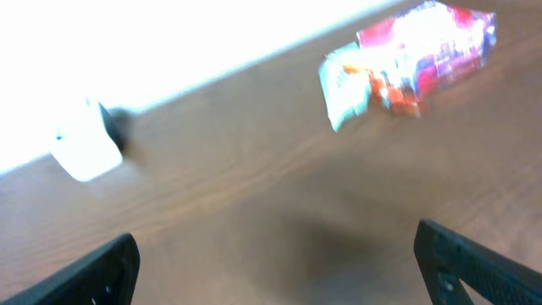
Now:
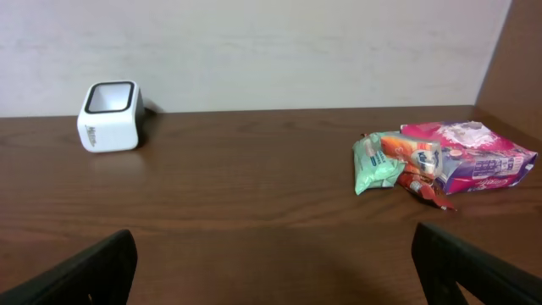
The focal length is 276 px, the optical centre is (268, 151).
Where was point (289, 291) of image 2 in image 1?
[289, 238]
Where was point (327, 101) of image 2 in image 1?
[283, 36]
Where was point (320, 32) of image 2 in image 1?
out of view
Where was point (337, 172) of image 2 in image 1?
[309, 110]
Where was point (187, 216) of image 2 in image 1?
[184, 202]
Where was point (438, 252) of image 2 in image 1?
on the gripper
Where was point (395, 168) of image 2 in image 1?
[360, 88]
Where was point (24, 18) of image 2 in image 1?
out of view
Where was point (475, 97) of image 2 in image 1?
out of view
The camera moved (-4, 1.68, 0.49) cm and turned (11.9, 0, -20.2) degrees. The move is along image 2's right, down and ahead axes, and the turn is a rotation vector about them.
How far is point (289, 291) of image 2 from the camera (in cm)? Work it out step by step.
Same point in image 1: (289, 238)
Lens distortion: small
With the camera's turn undone = (289, 238) rotated by (-11.9, 0, 20.2) degrees = (246, 307)
Disparity in x = 246 − 289 = -43 px
Pixels from centre = 246 − 268 = -22 px
Depth = (focal length × move right − pixels from centre × move ahead) / disparity = (276 × (-4) − (-22) × 0.49) / (-43) = (-1104 − (-10.78)) / (-43) = -1093.22 / (-43) = 25.4 cm
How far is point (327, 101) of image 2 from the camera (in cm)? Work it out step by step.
Same point in image 1: (283, 36)
Lens distortion: small
With the camera's turn undone = (283, 36) rotated by (-11.9, 0, 20.2) degrees = (309, 109)
Disparity in x = 309 − 327 = -18 px
Pixels from centre = 309 − 268 = 41 px
Depth = (focal length × move right − pixels from centre × move ahead) / disparity = (276 × (-4) − 41 × 0.49) / (-18) = (-1104 − 20.09) / (-18) = -1124.09 / (-18) = 62.4 cm
